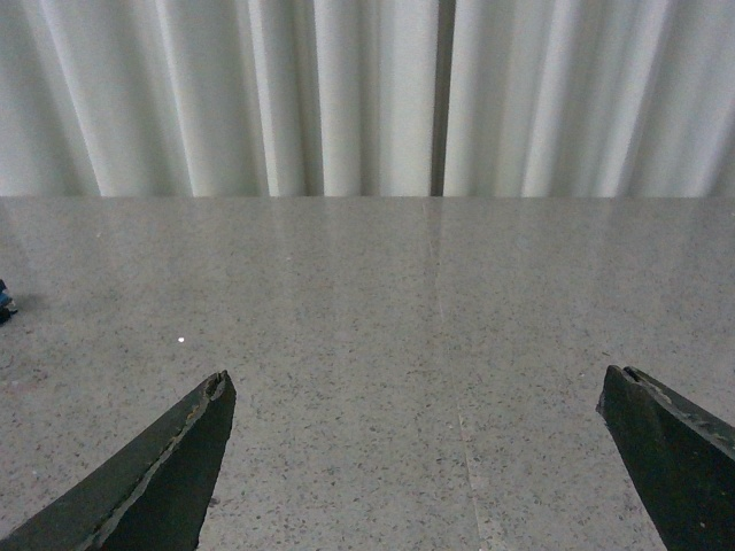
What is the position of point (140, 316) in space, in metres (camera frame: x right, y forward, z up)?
(-0.203, 0.406, -0.032)

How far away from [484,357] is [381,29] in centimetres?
47.5

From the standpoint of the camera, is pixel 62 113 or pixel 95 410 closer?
pixel 95 410

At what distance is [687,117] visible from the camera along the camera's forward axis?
64.6 centimetres

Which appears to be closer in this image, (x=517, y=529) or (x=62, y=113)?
(x=517, y=529)

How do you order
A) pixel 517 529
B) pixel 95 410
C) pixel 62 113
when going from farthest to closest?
pixel 62 113
pixel 95 410
pixel 517 529

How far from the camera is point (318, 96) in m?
0.64

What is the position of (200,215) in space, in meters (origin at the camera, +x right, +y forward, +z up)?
(-0.224, 0.611, 0.088)

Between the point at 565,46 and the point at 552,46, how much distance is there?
0.051 feet

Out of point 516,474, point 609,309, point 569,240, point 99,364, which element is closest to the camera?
point 516,474

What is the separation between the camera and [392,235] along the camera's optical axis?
555mm

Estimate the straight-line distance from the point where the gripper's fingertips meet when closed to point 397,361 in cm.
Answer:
25.7

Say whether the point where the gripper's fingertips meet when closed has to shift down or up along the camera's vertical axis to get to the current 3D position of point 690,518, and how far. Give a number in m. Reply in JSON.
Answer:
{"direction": "down", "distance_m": 0.018}

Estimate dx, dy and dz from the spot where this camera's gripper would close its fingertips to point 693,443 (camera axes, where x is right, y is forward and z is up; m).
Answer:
(0.046, -0.025, -0.005)

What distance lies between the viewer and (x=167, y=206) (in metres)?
0.64

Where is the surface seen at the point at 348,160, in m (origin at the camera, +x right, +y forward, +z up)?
(-0.029, 0.678, 0.179)

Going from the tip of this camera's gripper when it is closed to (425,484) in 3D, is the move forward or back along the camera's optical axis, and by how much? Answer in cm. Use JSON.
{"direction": "forward", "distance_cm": 16.0}

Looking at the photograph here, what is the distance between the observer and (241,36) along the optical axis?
0.62 m

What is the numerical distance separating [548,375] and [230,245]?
14.60 inches

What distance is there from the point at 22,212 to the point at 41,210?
0.075ft

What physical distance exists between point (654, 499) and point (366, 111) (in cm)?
64.9

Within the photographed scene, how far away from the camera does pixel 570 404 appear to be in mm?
314

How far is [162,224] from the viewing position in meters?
0.58

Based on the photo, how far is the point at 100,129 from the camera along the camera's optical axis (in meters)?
0.65

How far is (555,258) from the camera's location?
19.87 inches

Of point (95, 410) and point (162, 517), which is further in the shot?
point (95, 410)

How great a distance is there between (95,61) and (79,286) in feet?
1.16
